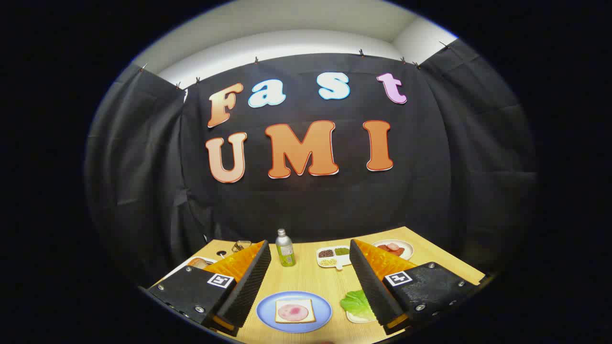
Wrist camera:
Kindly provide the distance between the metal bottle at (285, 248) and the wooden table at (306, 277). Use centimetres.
15.1 centimeters or so.
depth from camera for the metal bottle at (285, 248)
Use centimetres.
Its depth is about 51.8 centimeters.
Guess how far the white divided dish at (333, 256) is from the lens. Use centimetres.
It's roughly 57.5 centimeters from the lens.
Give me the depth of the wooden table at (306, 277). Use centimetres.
The depth is 46.2 centimeters.
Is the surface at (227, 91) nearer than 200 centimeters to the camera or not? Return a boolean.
true
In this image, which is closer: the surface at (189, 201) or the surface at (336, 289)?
Should be the surface at (336, 289).
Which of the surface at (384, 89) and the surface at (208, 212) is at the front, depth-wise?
Should be the surface at (384, 89).
